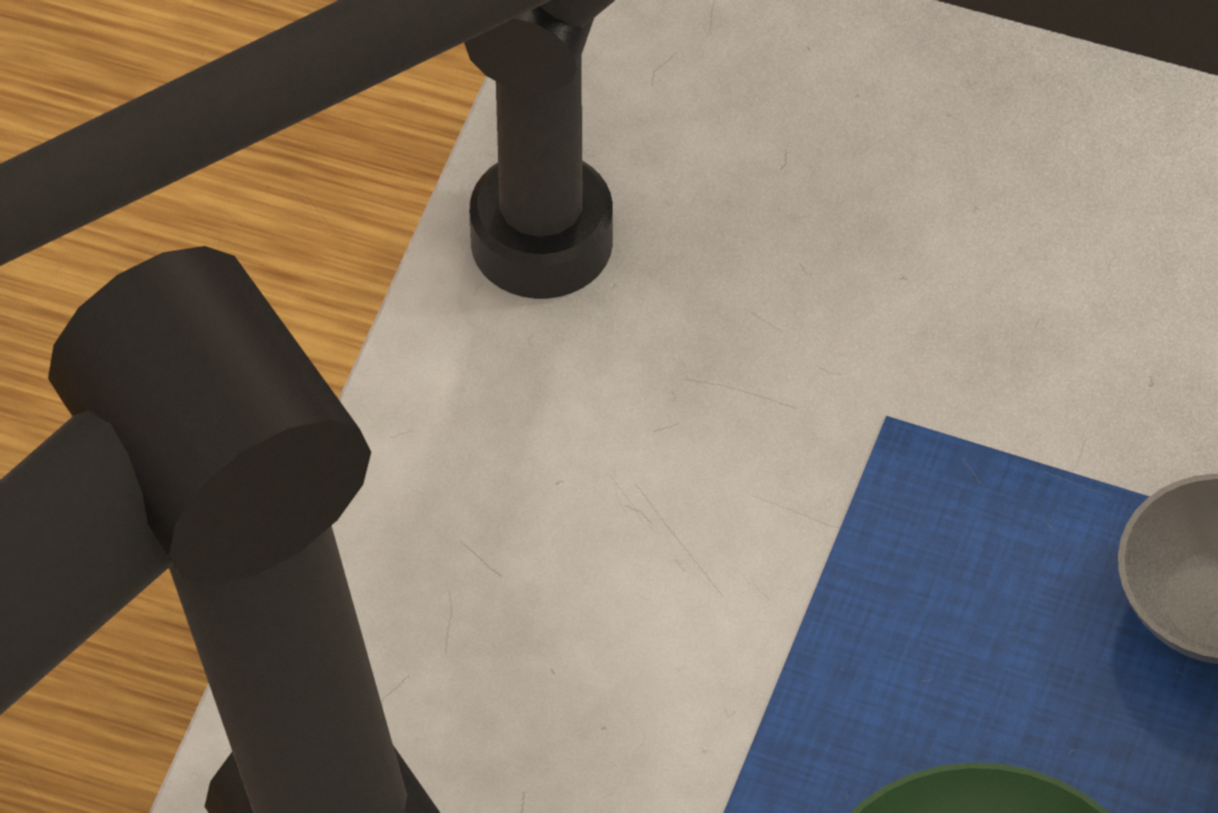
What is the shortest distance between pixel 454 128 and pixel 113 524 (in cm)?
157.6

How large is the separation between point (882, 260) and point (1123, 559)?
22.0 centimetres

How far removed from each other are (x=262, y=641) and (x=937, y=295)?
2.040 feet

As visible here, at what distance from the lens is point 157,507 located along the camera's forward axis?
1609mm

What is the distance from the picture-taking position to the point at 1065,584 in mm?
2169

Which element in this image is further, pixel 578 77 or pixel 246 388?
pixel 578 77

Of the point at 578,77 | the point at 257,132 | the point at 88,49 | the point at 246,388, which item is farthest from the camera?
the point at 88,49

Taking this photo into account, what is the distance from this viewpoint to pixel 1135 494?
86.47 inches

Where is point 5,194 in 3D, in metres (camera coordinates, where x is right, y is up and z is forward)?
(-0.258, 0.091, 2.018)

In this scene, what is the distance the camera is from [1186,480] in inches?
85.07

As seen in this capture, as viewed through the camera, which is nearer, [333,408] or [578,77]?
[333,408]

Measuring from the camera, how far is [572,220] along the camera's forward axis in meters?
2.24

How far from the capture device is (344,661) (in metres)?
1.77

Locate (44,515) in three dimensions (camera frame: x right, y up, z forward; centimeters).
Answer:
(-19.4, -3.7, 161.7)

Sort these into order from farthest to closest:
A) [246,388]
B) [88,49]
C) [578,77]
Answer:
[88,49], [578,77], [246,388]

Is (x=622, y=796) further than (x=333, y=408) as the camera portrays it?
Yes

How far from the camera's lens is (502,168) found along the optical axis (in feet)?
7.25

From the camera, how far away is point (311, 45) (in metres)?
2.02

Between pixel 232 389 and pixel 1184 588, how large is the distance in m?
0.69

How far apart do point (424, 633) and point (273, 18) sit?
114.3cm

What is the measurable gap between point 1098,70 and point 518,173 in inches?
12.66

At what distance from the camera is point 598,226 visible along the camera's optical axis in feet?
7.35

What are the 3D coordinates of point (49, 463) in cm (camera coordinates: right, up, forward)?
(-19.3, -2.0, 162.6)
